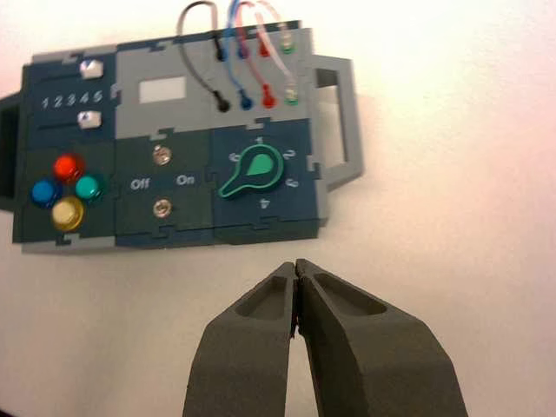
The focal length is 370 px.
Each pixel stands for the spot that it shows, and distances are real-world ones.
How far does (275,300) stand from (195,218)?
26.3cm

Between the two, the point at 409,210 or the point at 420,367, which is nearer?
the point at 420,367

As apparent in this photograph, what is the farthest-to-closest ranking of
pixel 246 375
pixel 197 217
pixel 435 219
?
pixel 435 219
pixel 197 217
pixel 246 375

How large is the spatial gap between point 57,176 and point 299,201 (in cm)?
24.1

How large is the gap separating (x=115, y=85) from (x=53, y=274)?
0.24m

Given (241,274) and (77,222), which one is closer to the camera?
(77,222)

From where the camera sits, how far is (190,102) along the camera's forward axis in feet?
1.22

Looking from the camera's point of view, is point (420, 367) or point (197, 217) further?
point (197, 217)

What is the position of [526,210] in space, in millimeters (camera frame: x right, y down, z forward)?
(271, 2, 406)

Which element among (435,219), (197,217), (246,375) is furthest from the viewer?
(435,219)

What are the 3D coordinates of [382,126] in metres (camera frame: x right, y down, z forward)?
(0.123, -0.097, 0.437)

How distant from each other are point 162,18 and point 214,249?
0.32 m

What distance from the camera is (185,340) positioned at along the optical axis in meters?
0.41

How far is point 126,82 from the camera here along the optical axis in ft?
1.25

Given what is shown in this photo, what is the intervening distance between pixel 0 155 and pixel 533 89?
597 millimetres

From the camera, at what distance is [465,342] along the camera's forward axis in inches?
15.20

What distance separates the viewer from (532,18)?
0.44 metres

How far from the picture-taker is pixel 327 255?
417 millimetres

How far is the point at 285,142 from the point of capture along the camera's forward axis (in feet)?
1.16

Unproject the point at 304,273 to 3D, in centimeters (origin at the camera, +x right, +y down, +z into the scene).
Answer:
(0.9, 2.2, 12.4)

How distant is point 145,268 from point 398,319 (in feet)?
1.30

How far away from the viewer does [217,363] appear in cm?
7.0

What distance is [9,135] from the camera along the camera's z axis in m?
0.39
